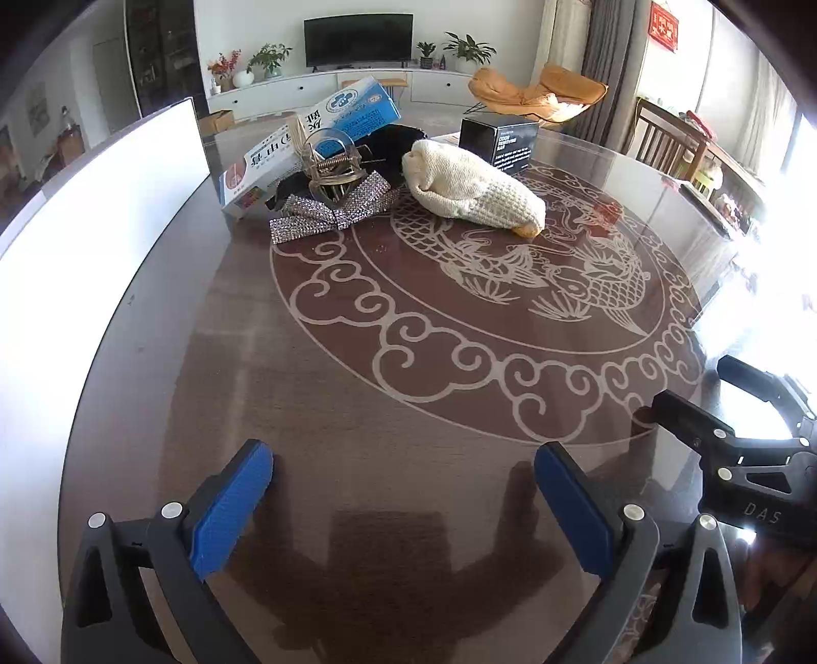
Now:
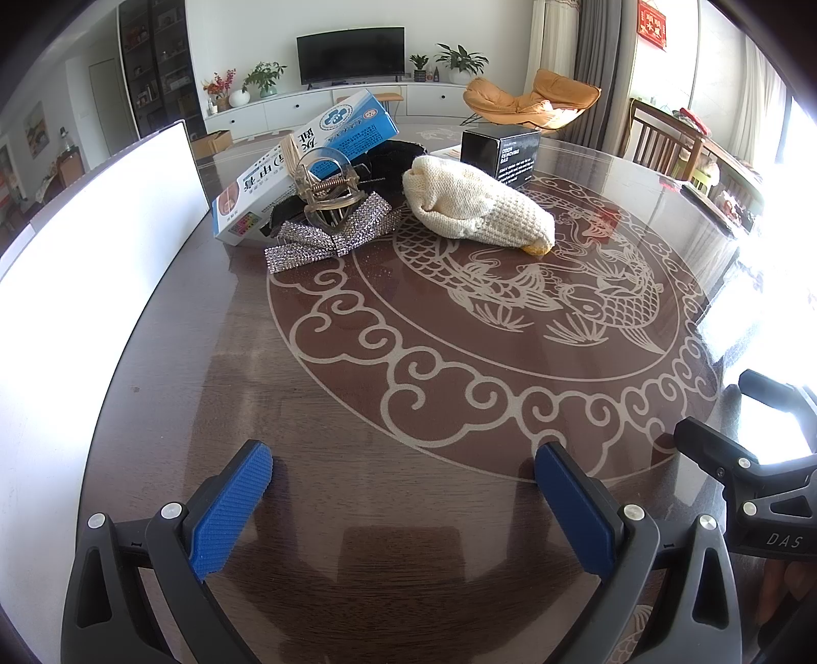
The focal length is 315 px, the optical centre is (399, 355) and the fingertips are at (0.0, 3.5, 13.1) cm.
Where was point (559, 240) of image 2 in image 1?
[550, 225]
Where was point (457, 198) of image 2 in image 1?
[452, 179]
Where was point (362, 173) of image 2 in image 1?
[364, 153]
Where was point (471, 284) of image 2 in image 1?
[462, 259]
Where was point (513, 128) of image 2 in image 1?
[516, 119]
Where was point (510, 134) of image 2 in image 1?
[508, 123]
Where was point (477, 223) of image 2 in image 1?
[470, 204]
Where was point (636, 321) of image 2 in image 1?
[620, 303]
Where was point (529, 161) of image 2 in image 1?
[526, 150]
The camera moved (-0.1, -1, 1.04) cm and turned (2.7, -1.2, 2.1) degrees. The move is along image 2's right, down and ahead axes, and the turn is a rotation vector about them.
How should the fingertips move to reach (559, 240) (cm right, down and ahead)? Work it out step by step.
Same point in image 1: (550, 225)
Lens distortion: too large to triangulate
Estimated depth ≈ 19.9 cm
Right of the camera ≈ 11.8 cm
Down from the camera ≈ -8.5 cm
Offset = (right, down, depth) − fingertips = (11.8, -8.5, 19.9) − (0.0, 3.5, 13.1) = (11.8, -12.0, 6.8) cm
Between the fingers? no
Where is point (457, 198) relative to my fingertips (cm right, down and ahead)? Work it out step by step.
Same point in image 1: (452, 179)
Lens distortion: too large to triangulate
Estimated depth ≈ 15.6 cm
Right of the camera ≈ 3.2 cm
Down from the camera ≈ -8.6 cm
Offset = (right, down, depth) − fingertips = (3.2, -8.6, 15.6) − (0.0, 3.5, 13.1) = (3.2, -12.1, 2.5) cm
Between the fingers? no
